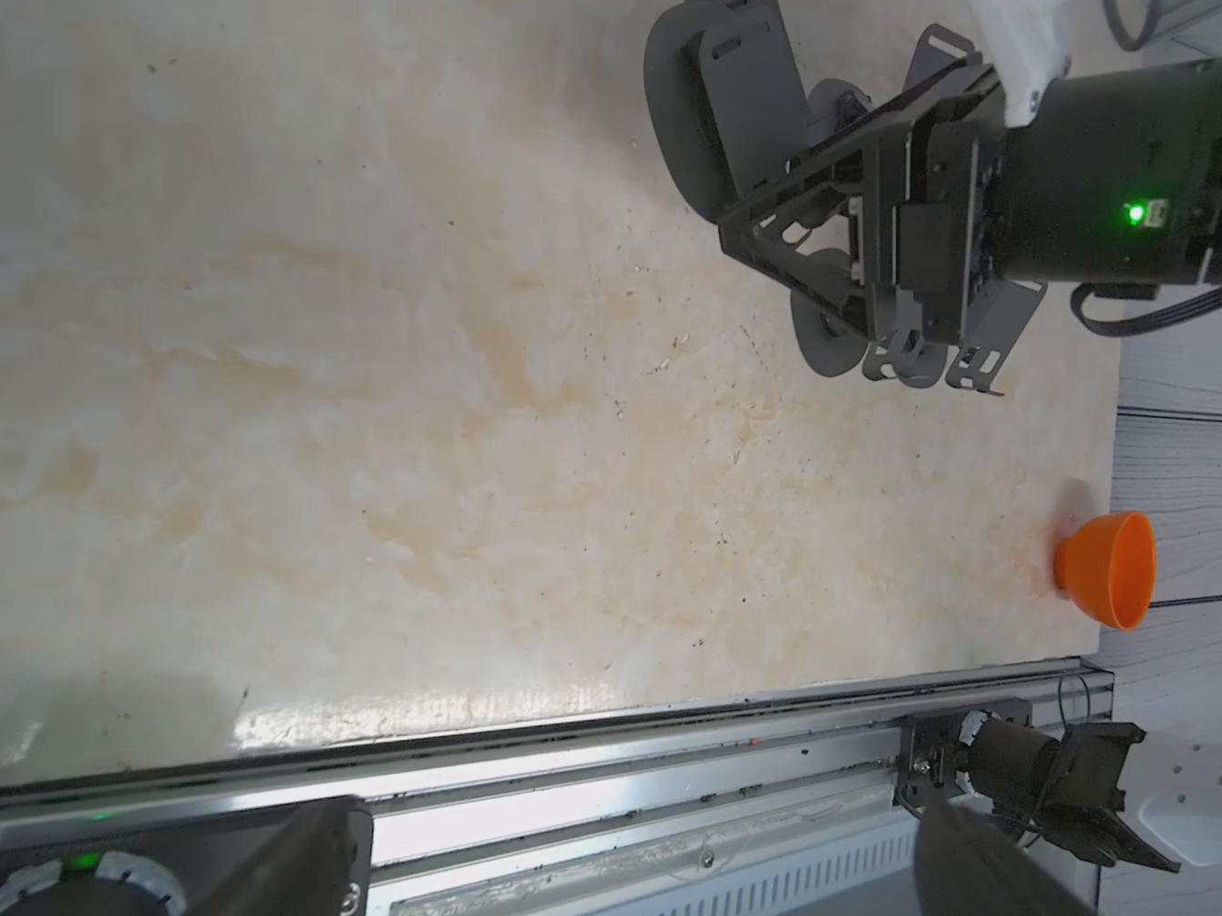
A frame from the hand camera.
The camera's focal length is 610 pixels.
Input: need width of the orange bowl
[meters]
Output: 0.098 meters.
